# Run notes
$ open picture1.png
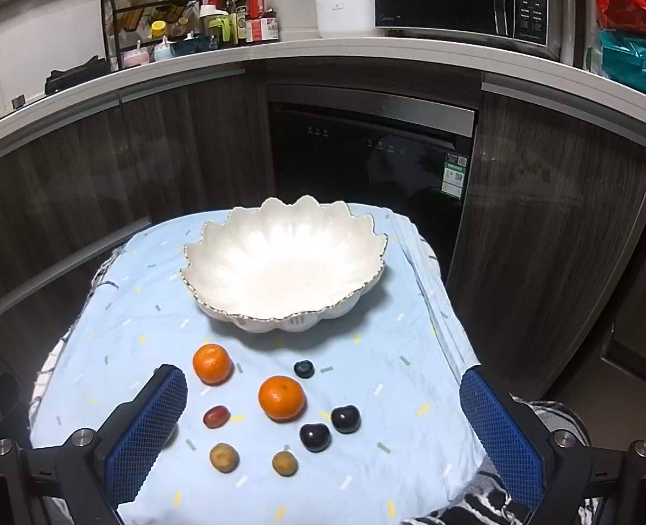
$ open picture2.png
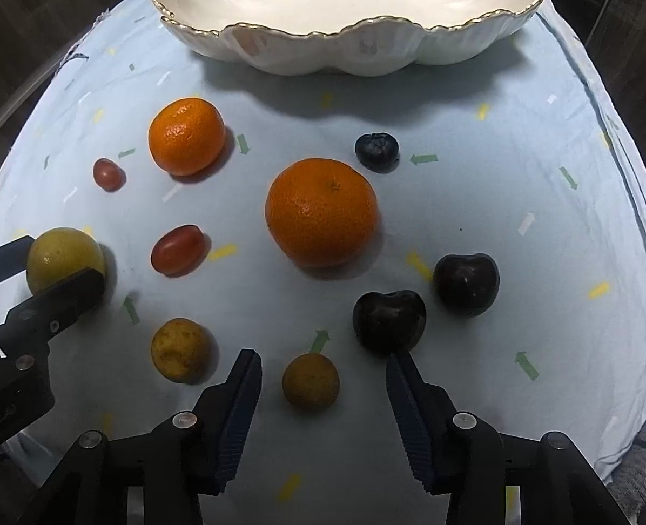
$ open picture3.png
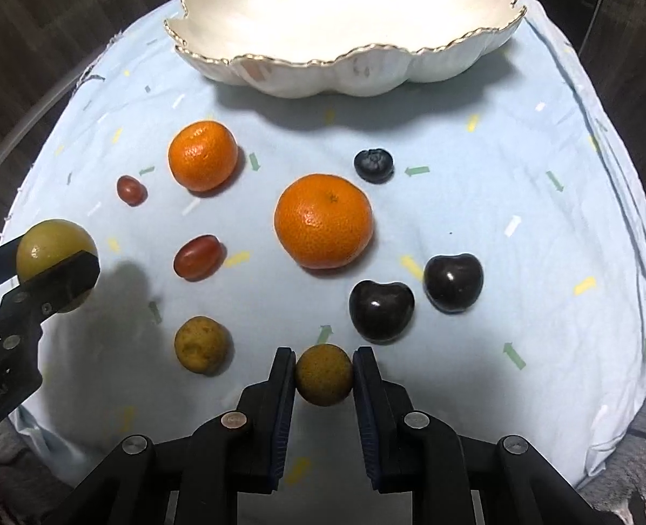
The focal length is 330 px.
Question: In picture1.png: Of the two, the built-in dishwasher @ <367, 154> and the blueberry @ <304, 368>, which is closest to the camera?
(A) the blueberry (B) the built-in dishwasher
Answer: A

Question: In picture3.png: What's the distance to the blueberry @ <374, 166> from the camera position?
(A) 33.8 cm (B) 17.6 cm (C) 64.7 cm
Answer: B

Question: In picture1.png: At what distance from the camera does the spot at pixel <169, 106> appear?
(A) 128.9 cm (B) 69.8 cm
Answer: B

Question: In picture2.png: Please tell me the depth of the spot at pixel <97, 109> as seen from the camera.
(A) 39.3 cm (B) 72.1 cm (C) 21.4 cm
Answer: C

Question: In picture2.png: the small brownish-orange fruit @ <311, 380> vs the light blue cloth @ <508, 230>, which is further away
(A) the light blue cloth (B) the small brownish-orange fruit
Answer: A

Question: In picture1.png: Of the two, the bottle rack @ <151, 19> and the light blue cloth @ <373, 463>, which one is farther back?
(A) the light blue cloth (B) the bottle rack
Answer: B

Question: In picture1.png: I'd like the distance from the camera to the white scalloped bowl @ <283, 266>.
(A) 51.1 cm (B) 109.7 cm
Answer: A

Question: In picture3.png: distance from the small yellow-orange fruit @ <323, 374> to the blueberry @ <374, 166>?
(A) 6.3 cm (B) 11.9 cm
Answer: B

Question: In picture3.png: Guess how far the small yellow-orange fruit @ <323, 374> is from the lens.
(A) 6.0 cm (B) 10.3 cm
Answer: B

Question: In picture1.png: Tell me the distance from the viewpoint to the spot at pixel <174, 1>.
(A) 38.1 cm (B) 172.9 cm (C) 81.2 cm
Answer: C

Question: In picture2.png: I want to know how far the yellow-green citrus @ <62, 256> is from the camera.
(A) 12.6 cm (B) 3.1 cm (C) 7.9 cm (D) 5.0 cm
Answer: A

